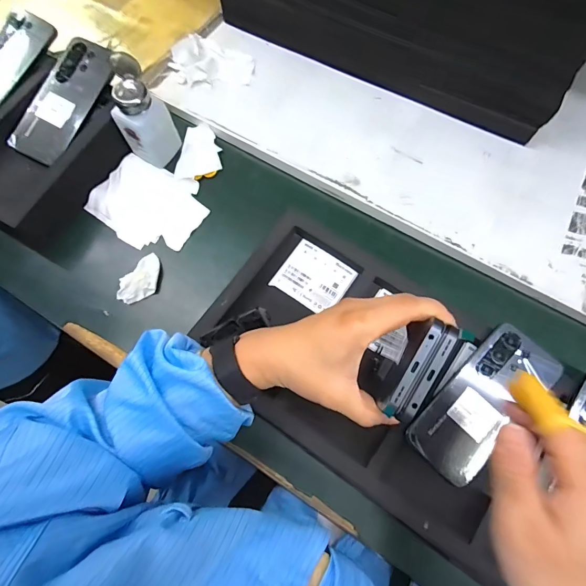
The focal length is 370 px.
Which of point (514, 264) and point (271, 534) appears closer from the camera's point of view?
point (271, 534)

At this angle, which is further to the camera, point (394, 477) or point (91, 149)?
point (91, 149)

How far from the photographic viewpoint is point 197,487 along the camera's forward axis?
470 mm

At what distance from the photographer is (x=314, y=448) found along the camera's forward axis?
38.0 centimetres

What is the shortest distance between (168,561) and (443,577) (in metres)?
0.292

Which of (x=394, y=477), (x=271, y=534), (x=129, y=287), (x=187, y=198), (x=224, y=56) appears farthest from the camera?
(x=224, y=56)

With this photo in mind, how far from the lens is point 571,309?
0.436 metres

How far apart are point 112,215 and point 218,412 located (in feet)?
1.070

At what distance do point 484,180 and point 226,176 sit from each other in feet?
1.141

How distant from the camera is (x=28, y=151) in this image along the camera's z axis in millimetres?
471

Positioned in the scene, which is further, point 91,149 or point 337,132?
point 337,132

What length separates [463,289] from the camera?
0.460 m

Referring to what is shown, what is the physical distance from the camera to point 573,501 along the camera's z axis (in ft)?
0.681

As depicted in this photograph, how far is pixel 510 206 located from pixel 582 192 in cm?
9.9

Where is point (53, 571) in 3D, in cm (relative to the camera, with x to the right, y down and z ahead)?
(-13.1, 15.2, 20.1)

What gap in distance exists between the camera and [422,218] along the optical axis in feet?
1.534

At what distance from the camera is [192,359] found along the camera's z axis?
0.981 feet

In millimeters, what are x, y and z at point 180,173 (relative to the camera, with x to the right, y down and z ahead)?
(-153, -164, 504)

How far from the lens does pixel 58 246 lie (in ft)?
1.545

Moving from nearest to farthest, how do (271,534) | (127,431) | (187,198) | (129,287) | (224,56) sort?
(271,534) < (127,431) < (129,287) < (187,198) < (224,56)

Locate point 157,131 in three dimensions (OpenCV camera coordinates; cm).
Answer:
(-17.4, -20.8, 47.5)

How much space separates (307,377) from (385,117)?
412mm

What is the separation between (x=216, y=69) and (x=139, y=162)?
0.597 feet
